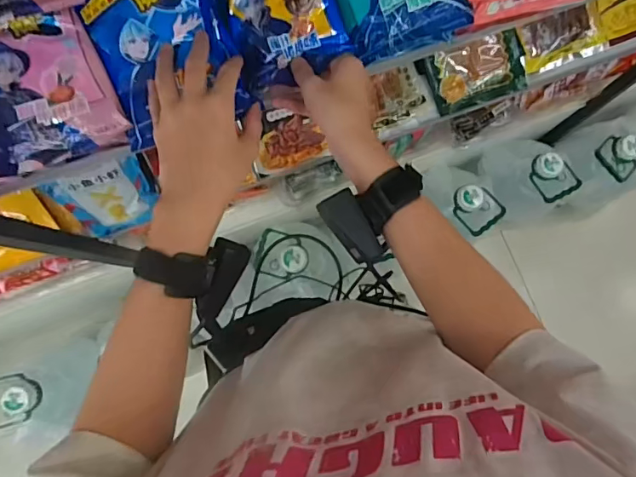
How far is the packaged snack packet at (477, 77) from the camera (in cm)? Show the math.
Edge pixels: (430, 87), (523, 51)
True size ≈ 18.2 cm
Size in pixels = √((523 - 430)² + (87 - 51)²) = 100 px
Focal length ≈ 490 px
Depth = focal length · true size / size in pixels = 490 · 18.2 / 100 = 89.2 cm
